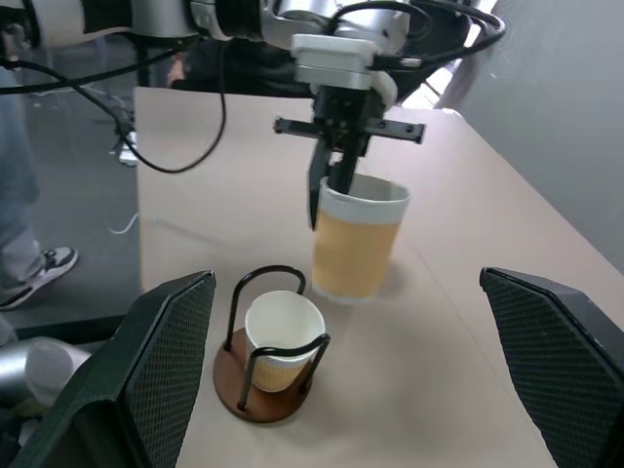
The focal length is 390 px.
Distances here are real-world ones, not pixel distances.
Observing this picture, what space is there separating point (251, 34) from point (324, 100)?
113 millimetres

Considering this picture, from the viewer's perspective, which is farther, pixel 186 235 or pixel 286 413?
pixel 186 235

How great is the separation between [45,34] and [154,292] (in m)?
0.317

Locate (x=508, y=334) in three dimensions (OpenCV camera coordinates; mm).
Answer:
(49, 25, 93)

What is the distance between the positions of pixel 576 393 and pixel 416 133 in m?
0.256

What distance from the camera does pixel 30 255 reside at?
101.1 cm

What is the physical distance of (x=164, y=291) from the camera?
8.3cm

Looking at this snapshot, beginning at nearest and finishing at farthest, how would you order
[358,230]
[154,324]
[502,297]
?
[154,324]
[502,297]
[358,230]

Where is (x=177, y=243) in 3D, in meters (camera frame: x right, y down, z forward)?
(-0.168, 0.012, 0.499)

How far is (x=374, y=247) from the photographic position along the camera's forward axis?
293 millimetres

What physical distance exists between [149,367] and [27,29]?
13.21 inches

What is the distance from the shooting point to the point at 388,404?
41.3 cm

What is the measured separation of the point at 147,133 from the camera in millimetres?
637

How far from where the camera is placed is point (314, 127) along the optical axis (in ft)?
1.021

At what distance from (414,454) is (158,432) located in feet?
1.284

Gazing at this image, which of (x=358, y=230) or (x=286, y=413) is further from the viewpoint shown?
(x=286, y=413)

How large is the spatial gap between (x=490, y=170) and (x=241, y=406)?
30.30 inches

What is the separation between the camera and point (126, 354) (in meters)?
0.064

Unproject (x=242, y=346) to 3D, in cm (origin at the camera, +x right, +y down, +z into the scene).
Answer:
(-6.9, 12.0, 40.8)

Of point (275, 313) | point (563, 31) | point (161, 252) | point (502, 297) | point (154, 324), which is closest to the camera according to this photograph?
point (154, 324)

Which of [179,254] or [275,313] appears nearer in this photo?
[275,313]

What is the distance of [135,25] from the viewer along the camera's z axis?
33.5 cm

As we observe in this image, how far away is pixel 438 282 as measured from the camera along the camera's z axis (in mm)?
564
